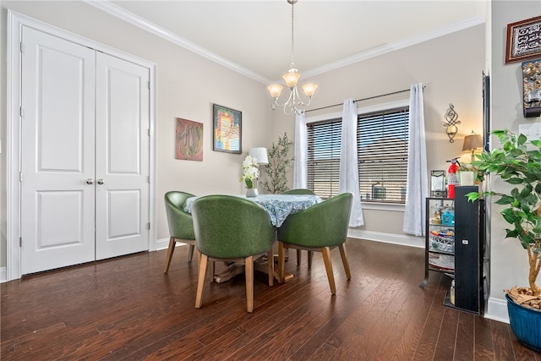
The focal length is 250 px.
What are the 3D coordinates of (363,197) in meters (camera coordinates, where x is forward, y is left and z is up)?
(4.28, -1.58, -0.29)

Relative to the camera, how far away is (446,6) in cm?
307

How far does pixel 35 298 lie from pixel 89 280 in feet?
1.38

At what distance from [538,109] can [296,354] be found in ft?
6.72

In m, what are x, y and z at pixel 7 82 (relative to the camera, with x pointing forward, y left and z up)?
(2.43, 2.53, 0.94)

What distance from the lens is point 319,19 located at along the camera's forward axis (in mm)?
3297

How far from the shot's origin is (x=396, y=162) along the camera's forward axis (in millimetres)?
3973

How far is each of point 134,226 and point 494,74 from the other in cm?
396

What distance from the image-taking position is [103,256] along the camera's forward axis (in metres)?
3.07

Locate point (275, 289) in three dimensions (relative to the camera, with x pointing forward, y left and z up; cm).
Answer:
(223, -5, -96)

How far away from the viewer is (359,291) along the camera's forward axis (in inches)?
86.2

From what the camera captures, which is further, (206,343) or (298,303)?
(298,303)

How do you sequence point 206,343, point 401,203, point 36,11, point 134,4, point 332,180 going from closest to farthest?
point 206,343 < point 36,11 < point 134,4 < point 401,203 < point 332,180

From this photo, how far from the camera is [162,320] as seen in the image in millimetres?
1710

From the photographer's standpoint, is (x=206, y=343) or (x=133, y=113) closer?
(x=206, y=343)

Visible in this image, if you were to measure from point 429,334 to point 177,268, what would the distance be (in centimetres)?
236

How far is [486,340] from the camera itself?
1.49m

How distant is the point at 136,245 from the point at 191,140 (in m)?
1.71

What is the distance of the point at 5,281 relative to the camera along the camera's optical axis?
2400 millimetres

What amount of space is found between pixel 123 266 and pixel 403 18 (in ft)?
15.1

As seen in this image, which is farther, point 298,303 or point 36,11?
point 36,11

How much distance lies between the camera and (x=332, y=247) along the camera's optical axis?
2217 millimetres

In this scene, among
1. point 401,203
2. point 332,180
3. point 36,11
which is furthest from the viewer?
point 332,180
